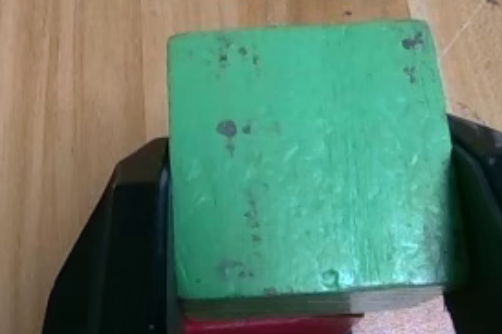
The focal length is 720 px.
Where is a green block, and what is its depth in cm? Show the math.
Location: (317, 202)
Edge pixels: (172, 177), (450, 162)
Span in pixels = sqrt((450 - 172)**2 + (177 - 162)**2) = 278 px
Physical span ~ 4.0 cm
Depth = focal length * physical span / span in pixels = 720 * 4.0 / 278 = 10.4 cm
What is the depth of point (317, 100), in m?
0.11
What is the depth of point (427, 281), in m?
0.10
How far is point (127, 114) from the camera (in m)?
0.20
